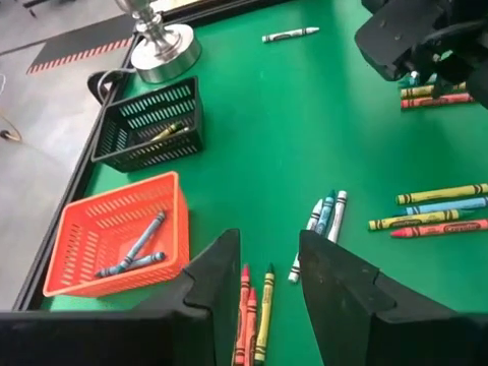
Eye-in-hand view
What's the sideways correction so the jaws line up with the orange basket at 79,229? Answer in inches. Return JSON. Positive means left.
Answer: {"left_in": 8.2}
In the picture from the camera on the wrist, what's the up/down difference between the yellow-green crayon at 265,315 and the gripper's direction line? Answer in inches. Return JSON. Count up as positive.
Answer: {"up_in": -6.2}
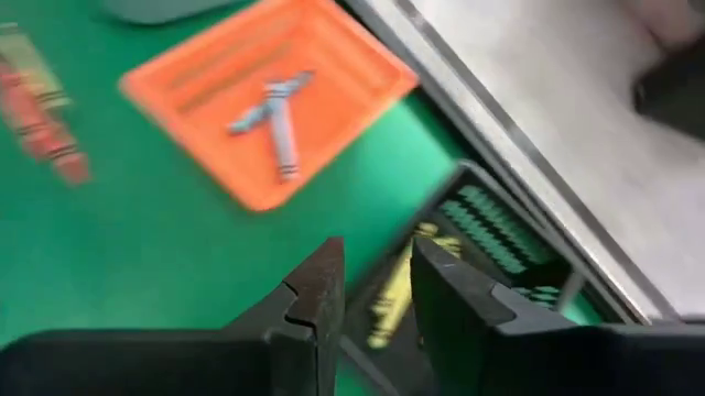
What's the sideways correction so the jaws line up with the black tray at 485,235? Answer in inches. Return JSON. Count left as positive.
Answer: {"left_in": -3.6}
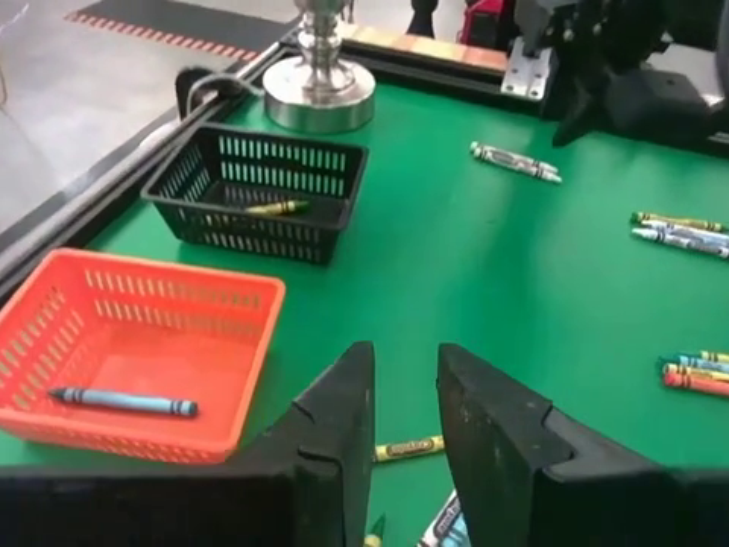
What's the sideways correction so the jaws line up with the blue crayon? Answer in inches. Return JSON. Positive means left.
Answer: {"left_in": 6.1}
